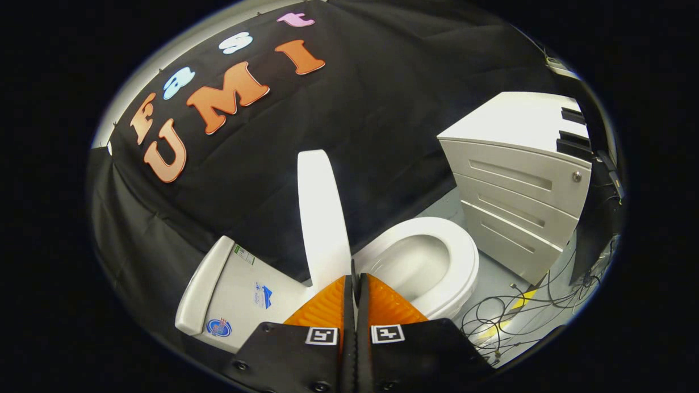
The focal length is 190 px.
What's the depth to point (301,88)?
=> 789 mm
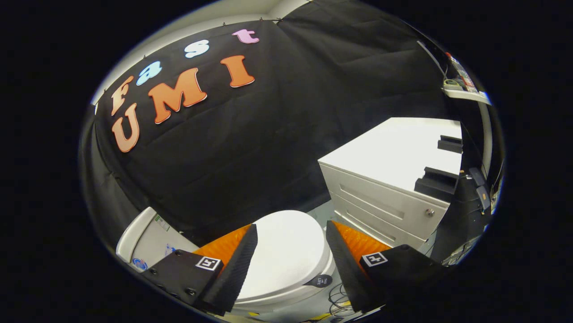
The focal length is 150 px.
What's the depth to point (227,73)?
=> 748 mm
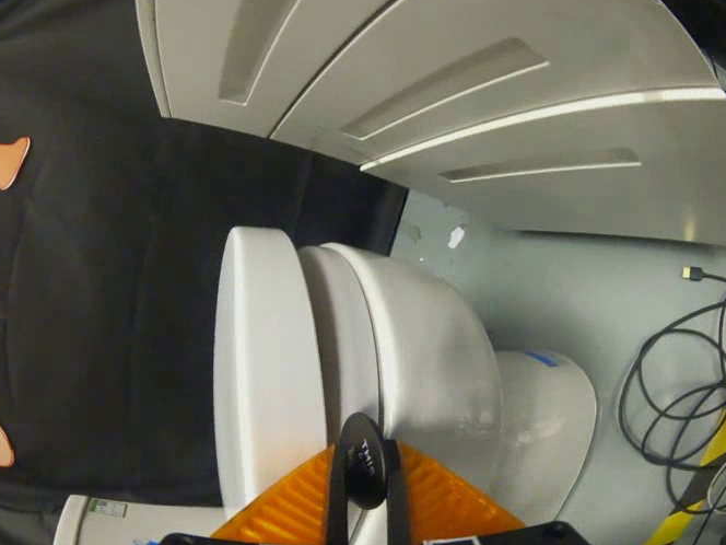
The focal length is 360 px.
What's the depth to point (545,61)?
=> 124 mm
